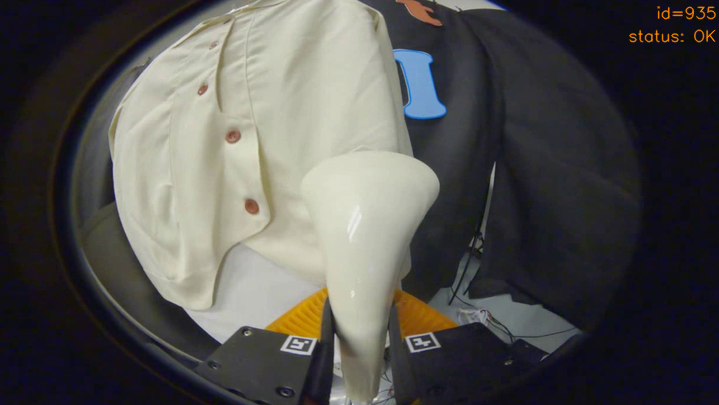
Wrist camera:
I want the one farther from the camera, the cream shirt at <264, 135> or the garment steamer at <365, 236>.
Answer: the cream shirt
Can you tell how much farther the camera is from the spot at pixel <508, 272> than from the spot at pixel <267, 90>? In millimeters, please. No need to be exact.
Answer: about 635 millimeters
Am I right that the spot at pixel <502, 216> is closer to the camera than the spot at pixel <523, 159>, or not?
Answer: nope
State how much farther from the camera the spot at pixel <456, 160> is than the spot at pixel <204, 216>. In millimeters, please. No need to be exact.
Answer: about 414 millimeters
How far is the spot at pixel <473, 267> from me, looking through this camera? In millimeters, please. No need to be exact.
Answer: about 911 millimeters
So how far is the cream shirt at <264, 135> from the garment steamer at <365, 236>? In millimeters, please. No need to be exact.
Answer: about 124 millimeters
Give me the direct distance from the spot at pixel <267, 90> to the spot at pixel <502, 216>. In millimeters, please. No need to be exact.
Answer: about 922 millimeters
